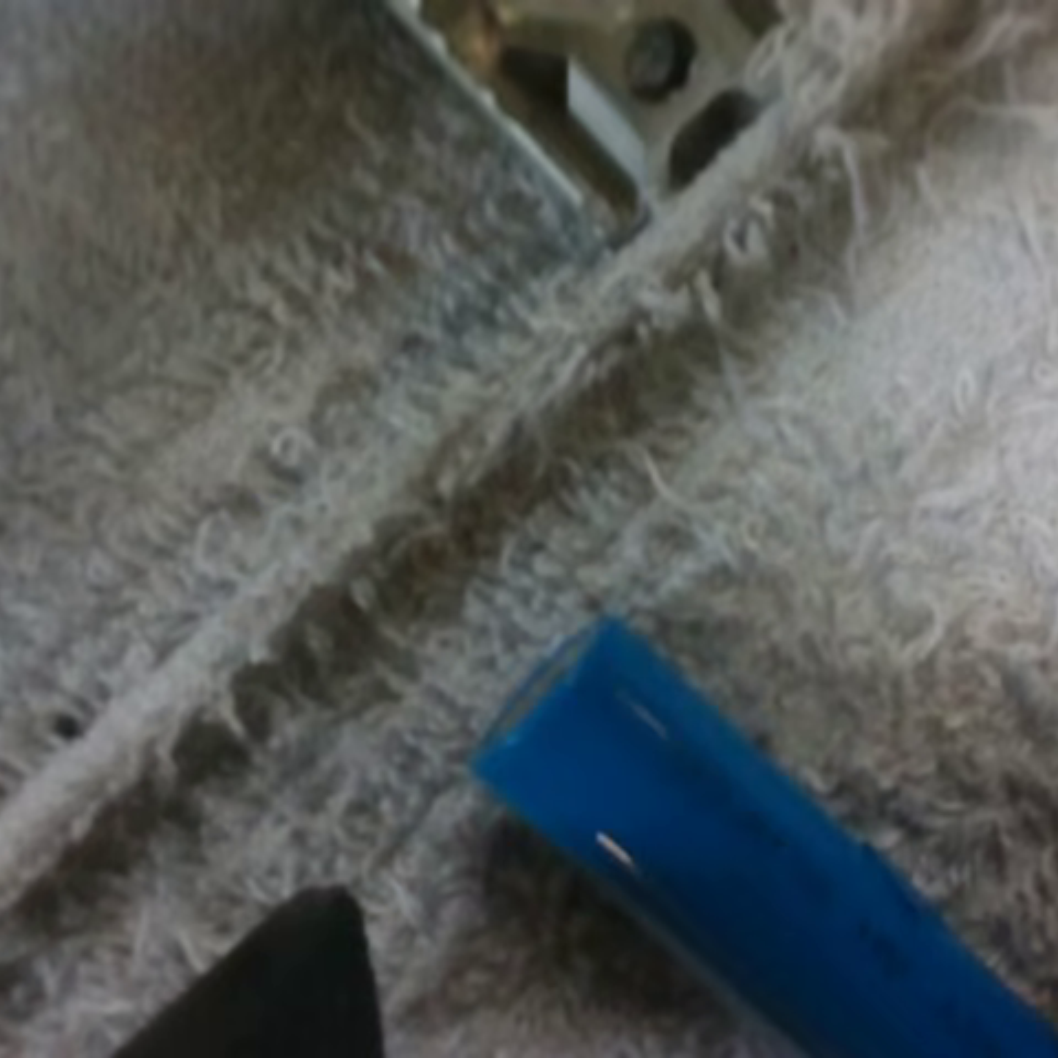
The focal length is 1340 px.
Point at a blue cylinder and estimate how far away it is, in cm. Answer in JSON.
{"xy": [607, 750], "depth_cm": 10.5}
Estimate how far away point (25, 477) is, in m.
0.11
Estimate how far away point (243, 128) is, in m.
0.11
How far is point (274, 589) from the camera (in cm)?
11.3
